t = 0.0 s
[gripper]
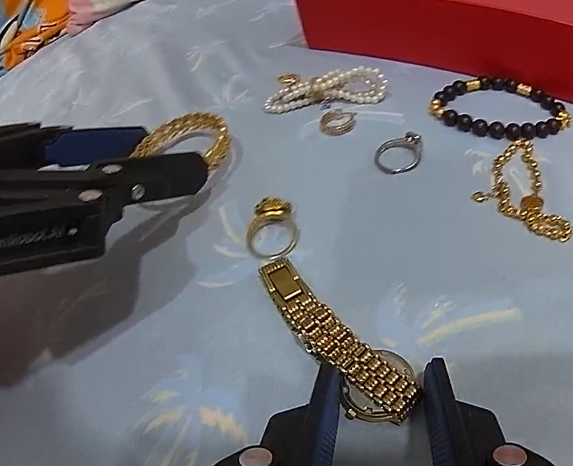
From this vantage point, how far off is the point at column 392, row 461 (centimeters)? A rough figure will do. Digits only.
11

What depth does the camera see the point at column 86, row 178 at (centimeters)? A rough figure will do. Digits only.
13

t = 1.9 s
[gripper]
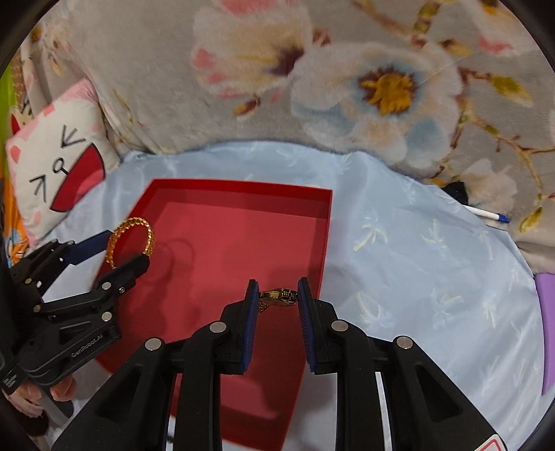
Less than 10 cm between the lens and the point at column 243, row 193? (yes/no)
no

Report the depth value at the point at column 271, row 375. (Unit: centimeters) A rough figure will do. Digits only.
16

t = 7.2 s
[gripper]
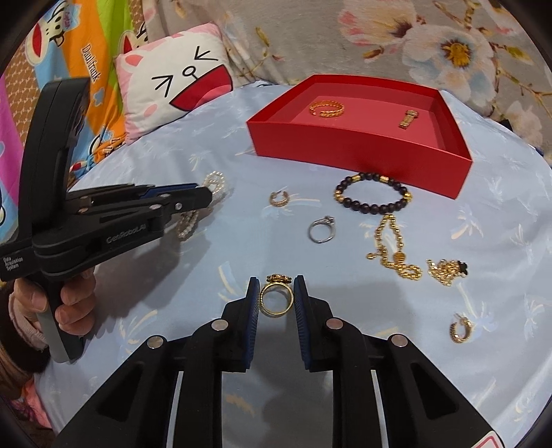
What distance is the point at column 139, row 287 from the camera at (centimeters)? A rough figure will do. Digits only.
15

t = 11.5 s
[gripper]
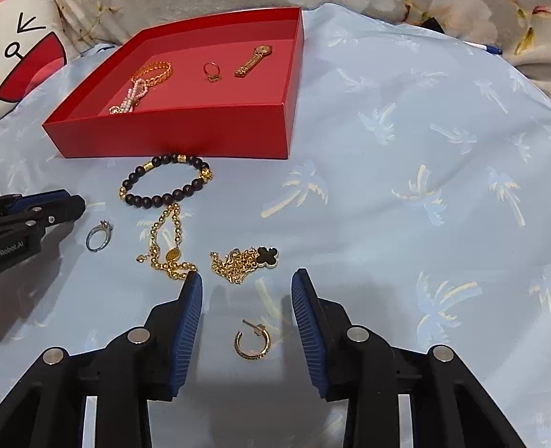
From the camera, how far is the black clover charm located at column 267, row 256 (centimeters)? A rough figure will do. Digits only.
16

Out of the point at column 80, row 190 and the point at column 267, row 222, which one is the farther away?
point at column 80, row 190

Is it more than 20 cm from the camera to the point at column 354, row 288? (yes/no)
no

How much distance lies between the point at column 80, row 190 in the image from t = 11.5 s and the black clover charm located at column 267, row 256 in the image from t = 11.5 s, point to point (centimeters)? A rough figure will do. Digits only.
18

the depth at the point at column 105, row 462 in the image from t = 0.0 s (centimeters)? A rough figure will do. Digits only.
13

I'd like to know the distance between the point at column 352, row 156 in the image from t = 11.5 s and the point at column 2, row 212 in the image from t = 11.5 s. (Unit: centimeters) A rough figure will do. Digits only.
28

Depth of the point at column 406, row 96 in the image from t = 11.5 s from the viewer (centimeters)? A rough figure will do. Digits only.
25

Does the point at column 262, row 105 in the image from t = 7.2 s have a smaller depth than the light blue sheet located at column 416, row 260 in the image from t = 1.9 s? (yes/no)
no

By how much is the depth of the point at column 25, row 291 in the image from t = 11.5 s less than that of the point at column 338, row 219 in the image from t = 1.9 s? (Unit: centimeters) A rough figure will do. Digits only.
9

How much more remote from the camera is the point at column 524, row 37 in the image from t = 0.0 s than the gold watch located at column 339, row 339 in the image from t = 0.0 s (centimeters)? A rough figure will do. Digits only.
5

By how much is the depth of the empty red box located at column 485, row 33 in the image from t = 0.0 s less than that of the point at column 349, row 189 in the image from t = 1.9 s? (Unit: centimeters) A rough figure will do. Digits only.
6

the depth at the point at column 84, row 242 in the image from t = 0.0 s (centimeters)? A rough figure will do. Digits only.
12

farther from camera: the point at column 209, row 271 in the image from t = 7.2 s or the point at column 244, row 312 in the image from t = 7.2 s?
point at column 209, row 271 in the image from t = 7.2 s

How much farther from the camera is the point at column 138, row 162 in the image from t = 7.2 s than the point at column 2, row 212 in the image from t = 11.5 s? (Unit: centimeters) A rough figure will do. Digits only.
19

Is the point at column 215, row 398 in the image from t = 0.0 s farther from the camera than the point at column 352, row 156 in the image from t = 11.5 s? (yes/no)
no

